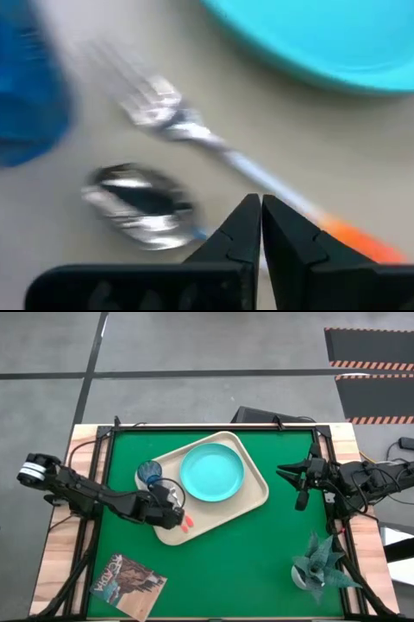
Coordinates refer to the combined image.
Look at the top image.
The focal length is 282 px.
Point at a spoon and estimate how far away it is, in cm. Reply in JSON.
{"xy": [138, 206], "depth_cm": 13.2}
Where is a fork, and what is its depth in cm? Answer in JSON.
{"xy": [190, 133], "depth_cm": 14.9}
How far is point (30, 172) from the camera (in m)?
0.13
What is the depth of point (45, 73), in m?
0.13
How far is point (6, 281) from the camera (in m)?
0.11
